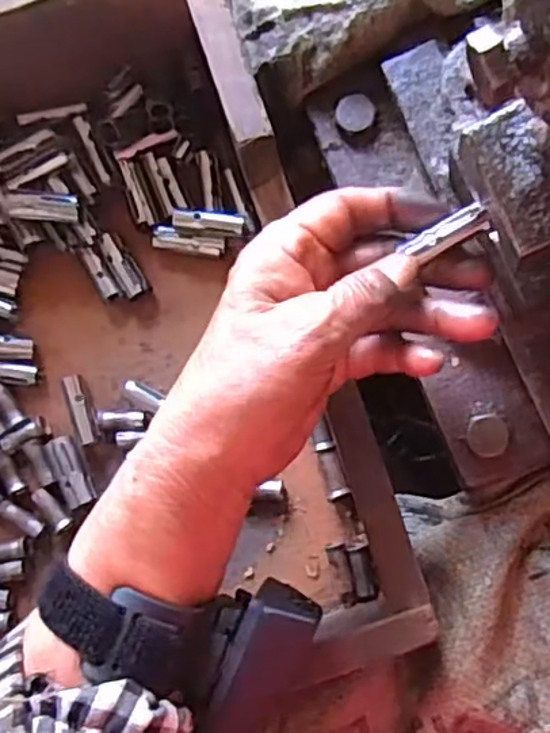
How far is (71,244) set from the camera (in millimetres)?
397

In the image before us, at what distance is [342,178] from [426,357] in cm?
12.3

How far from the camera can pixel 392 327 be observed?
11.96 inches

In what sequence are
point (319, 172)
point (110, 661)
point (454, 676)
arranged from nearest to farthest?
point (110, 661) < point (454, 676) < point (319, 172)

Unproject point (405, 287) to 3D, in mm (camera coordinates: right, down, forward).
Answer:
(50, -30, 290)

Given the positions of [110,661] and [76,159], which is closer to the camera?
[110,661]

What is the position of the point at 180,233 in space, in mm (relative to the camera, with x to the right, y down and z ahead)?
(-49, -69, 399)

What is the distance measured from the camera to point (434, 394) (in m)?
0.354

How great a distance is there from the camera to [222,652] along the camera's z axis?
295 mm

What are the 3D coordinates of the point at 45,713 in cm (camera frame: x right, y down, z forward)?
(-7.9, 12.0, 26.3)

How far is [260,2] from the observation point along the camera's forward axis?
374mm

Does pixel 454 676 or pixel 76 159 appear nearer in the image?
pixel 454 676

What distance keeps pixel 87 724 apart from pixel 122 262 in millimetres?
230

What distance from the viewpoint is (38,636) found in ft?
0.924

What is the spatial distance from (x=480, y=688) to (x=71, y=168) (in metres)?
0.325

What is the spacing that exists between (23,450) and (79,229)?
0.119m

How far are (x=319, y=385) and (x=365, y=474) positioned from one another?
0.080 meters

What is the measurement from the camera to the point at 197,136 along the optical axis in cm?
40.2

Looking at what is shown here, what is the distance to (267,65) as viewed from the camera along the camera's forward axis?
0.372m

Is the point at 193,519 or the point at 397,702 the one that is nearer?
the point at 193,519

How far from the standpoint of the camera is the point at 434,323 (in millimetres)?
301

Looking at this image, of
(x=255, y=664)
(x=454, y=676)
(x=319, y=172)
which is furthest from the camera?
(x=319, y=172)

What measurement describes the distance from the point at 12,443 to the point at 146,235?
0.130m
